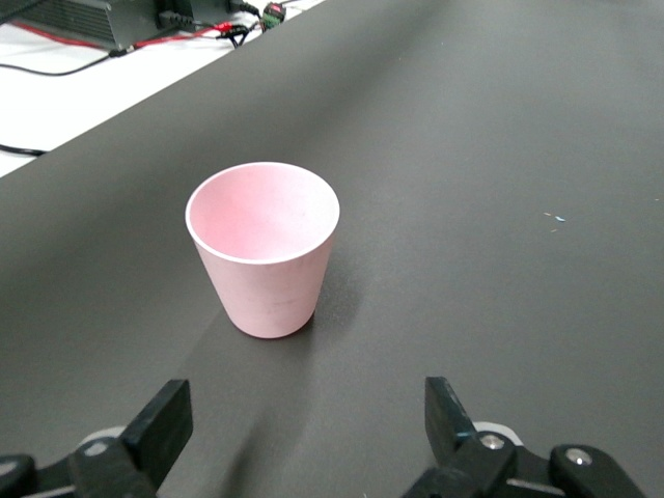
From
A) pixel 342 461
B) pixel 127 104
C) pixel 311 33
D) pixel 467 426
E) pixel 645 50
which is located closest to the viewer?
pixel 467 426

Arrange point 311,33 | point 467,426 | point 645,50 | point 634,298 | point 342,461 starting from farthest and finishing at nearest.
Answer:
point 645,50, point 311,33, point 634,298, point 342,461, point 467,426

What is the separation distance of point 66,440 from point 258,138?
0.958 ft

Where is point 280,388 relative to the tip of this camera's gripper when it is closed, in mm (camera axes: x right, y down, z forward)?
(-20, 12, 58)

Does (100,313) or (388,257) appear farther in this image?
(388,257)

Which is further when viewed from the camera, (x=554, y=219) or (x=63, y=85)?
(x=63, y=85)

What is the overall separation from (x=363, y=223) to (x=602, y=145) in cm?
30.5

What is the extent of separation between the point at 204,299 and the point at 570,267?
266 mm

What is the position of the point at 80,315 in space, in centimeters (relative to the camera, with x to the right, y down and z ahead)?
(-15.6, 3.8, 24.5)

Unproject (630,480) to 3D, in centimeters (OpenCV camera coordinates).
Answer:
(6.6, 5.1, 9.0)

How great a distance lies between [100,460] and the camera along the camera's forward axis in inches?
3.93

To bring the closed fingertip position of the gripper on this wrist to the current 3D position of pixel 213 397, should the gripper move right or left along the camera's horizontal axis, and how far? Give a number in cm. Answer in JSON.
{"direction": "left", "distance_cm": 5.5}

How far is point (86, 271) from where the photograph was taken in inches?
10.59

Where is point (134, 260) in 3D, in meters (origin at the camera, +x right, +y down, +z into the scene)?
(-0.140, 0.005, 0.278)

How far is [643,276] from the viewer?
0.299 m

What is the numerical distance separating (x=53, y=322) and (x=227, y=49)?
1.497 feet

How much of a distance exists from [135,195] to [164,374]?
0.549 feet

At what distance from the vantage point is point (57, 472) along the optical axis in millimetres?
103

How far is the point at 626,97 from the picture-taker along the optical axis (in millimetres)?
527

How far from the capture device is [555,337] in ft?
0.842

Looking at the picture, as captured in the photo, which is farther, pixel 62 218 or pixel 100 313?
pixel 62 218

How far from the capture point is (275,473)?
0.630 feet

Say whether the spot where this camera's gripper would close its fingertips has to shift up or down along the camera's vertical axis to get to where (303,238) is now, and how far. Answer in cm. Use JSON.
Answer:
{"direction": "up", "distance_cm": 7.2}

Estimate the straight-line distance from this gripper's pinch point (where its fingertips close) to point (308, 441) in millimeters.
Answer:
51

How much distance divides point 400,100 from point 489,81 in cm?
14.6

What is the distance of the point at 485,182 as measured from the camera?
1.219 feet

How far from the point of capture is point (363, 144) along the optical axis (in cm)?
40.2
